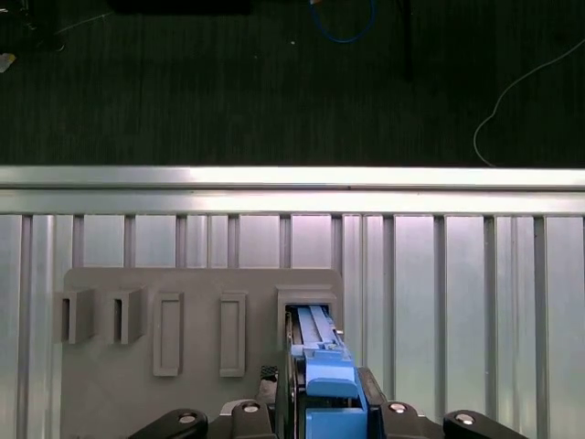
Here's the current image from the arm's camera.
- Taking depth into account, what's the distance between the tray near (201, 293) and the point at (37, 193)?
- Just about 149 mm.
- Taking depth into account, what's the distance between the point at (413, 37) and the point at (367, 74)?
- Just about 188 mm.
- Taking depth into account, what's the distance between the point at (444, 148) and the point at (409, 299)?
- Just about 942 mm.
- Taking depth into account, what's the distance between the point at (144, 171) and the point at (107, 139)?
- Just about 932 mm.
- Could you figure out which of the point at (409, 299) and the point at (413, 37) is farther away?
- It would be the point at (413, 37).
- Tell me the distance from the viewpoint to the point at (37, 193).
- Roughly 275 mm from the viewpoint.
- From the camera's point of view, is the point at (107, 139) or the tray near (201, 293) farther away?
- It's the point at (107, 139).
- Does the point at (444, 148) fall at a range of less than 2000 mm from the camera? True or false?
- true
